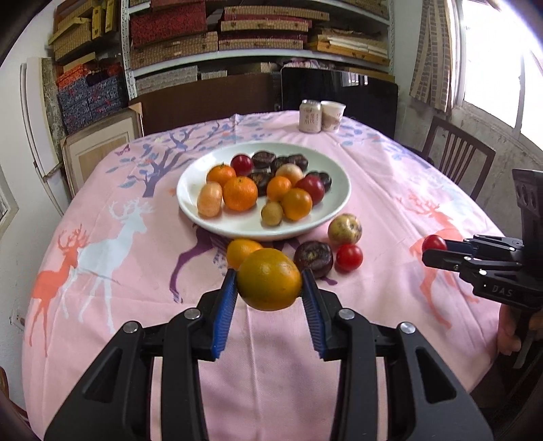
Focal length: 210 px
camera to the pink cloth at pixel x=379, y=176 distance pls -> 357 mm.
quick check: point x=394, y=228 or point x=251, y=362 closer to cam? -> Point x=251, y=362.
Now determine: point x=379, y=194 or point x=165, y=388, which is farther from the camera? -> Point x=379, y=194.
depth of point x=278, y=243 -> 239 mm.
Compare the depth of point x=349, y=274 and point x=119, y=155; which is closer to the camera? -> Point x=349, y=274.
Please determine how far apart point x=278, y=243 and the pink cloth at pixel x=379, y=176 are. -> 262 mm.
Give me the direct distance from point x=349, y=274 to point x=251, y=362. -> 135 mm.
